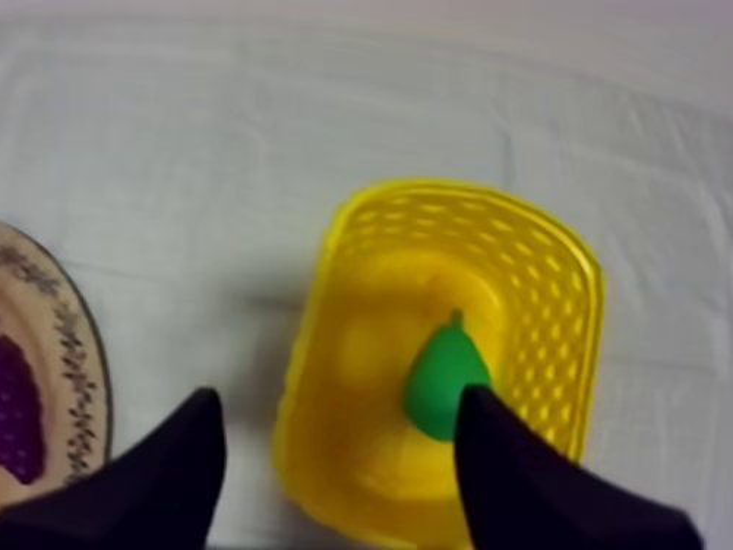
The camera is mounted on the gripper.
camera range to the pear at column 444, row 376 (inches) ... 14.5
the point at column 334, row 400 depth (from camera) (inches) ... 15.5
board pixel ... Not visible.
